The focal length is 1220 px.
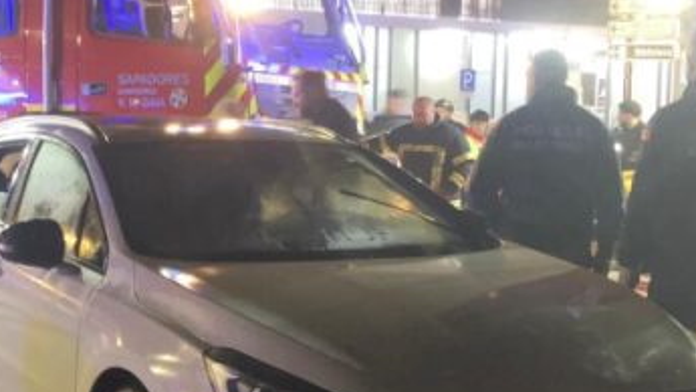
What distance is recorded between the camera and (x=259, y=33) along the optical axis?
844cm

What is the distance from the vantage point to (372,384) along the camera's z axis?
126 inches

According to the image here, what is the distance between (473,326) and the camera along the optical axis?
11.7ft

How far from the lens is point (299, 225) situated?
4.47 meters

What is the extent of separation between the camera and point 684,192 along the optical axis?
493 centimetres

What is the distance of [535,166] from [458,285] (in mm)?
1912

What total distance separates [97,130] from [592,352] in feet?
7.28

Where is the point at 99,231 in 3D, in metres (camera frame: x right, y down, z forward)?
(-0.88, 0.12, 4.25)

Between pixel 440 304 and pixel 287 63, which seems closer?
pixel 440 304

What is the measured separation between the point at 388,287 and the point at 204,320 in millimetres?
643

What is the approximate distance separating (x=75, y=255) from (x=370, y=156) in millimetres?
1412

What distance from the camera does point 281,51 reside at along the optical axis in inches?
340

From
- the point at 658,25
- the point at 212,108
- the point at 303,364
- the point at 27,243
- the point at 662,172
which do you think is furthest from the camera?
the point at 658,25

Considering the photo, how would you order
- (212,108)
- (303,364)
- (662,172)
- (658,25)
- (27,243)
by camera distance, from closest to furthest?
(303,364)
(27,243)
(662,172)
(212,108)
(658,25)

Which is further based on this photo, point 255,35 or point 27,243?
point 255,35

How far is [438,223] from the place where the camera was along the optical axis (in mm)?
4819

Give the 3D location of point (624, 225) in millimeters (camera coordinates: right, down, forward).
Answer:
(1163, 126, 5241)

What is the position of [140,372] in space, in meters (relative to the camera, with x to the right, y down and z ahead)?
(-0.63, 0.53, 3.62)

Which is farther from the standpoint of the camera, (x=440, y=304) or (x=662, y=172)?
(x=662, y=172)

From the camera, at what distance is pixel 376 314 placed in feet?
11.8

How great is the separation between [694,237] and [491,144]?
1212 mm

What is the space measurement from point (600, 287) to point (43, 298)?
6.46 ft

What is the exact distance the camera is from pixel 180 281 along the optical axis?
377cm
